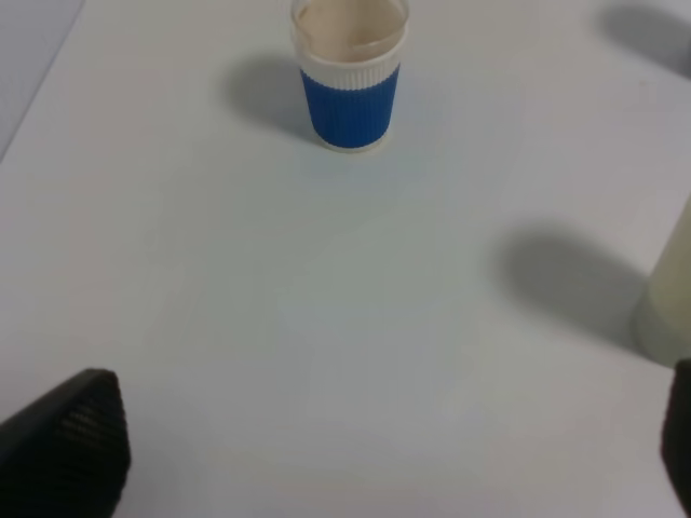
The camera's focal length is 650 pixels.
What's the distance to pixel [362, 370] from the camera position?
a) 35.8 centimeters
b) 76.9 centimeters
a
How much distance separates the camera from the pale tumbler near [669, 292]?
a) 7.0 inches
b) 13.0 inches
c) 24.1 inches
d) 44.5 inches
b
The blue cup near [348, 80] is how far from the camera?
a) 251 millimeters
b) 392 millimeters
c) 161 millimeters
b
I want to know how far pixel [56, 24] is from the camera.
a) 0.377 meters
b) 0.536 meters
b
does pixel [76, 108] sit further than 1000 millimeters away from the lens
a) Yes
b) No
b
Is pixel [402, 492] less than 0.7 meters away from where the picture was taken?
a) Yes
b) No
a
